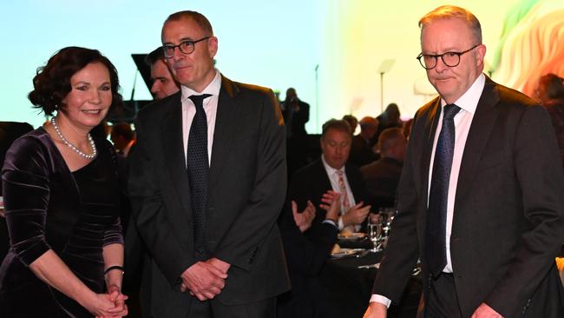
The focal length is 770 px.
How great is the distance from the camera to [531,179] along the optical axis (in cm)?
209

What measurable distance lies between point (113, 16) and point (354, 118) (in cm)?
314

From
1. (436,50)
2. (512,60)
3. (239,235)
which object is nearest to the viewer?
(436,50)

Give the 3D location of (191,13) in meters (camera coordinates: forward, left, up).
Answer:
(2.94, 0.35, 0.55)

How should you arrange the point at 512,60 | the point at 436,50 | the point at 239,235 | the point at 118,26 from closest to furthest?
the point at 436,50 → the point at 239,235 → the point at 118,26 → the point at 512,60

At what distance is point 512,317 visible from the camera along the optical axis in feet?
6.97

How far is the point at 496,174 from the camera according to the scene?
2.16 m

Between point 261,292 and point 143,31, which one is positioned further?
point 143,31

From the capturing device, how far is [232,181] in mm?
2832

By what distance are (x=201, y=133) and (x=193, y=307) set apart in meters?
0.64

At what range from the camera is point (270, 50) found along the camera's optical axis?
31.0ft

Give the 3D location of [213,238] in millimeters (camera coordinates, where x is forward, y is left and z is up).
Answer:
(2824, 250, -291)

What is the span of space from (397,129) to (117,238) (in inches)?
144

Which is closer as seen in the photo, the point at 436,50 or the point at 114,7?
the point at 436,50

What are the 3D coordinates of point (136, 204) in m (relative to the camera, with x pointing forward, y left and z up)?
(2.98, 0.56, -0.18)

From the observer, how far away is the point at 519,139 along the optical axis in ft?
7.00

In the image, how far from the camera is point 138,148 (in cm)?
304

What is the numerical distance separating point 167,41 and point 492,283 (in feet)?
4.87

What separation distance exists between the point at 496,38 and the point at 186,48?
9.02 metres

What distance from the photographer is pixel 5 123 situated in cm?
302

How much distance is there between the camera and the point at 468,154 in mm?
2217

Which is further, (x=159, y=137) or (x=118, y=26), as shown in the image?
(x=118, y=26)

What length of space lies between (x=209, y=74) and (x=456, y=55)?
3.47 feet
